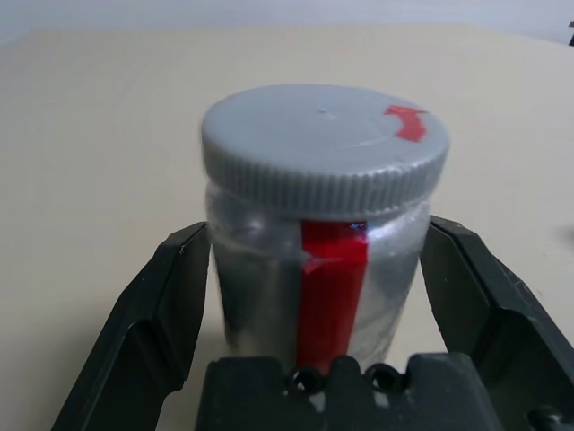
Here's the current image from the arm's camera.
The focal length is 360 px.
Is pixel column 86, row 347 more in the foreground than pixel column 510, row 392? No.
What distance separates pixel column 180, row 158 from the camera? Approximately 285 mm.
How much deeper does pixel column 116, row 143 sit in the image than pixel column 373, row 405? Approximately 243 mm.
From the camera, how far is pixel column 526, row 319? Approximately 71 mm.
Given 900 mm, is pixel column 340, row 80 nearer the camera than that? Yes.
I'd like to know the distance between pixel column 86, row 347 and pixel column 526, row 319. Approximately 157 mm.
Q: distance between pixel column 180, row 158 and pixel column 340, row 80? Approximately 306 mm.
